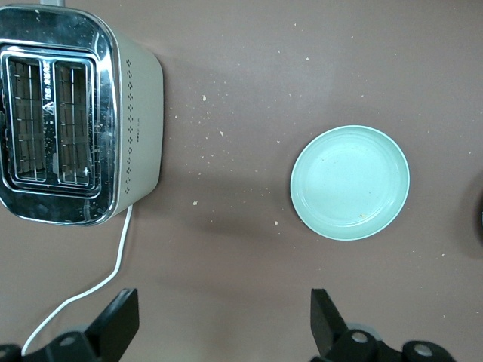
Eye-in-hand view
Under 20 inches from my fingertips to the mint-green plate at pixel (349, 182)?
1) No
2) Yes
2
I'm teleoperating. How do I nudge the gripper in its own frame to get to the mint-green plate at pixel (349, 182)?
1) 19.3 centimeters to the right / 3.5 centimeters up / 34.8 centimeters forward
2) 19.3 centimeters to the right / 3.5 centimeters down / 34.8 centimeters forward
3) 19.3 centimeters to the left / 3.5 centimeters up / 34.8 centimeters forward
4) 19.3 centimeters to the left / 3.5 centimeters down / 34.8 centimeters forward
1
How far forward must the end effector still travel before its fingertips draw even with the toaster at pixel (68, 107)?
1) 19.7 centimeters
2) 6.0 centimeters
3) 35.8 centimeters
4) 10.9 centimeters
1
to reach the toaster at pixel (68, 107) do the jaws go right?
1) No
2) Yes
1
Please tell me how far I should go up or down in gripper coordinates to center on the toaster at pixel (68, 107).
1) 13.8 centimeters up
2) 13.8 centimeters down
1
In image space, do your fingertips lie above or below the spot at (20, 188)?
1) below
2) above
1
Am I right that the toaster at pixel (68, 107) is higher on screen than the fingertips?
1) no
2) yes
2
